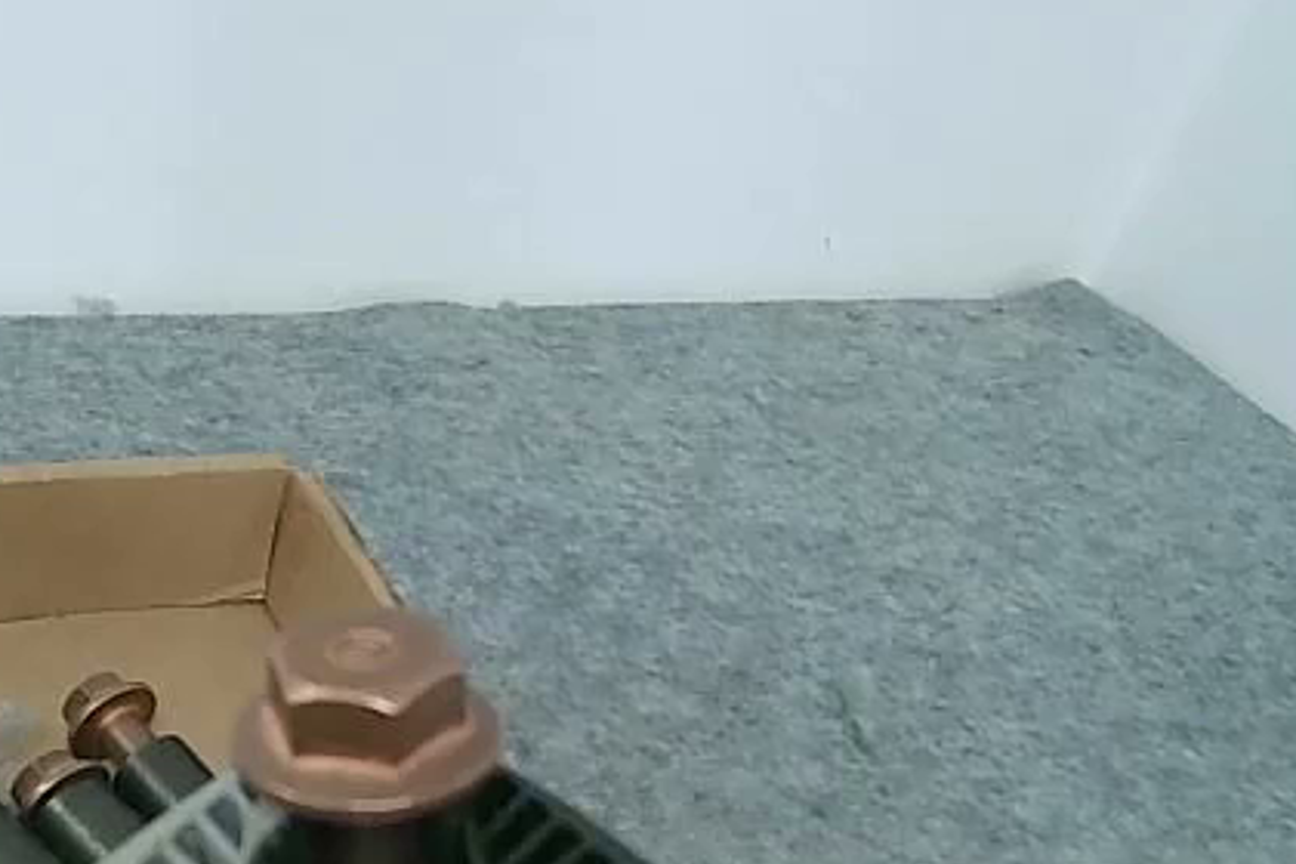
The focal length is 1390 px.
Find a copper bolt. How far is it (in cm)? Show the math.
Location: (109, 714)
Endpoints: (63, 717), (152, 717)
Size in pixels = 152 - 63 = 89 px
True size ≈ 1.9 cm
Distance from the camera = focal length · true size / size in pixels = 1390 · 1.9 / 89 = 29.7 cm
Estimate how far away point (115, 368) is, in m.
0.455
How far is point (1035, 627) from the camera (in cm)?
46.6
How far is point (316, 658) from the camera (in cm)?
11.0
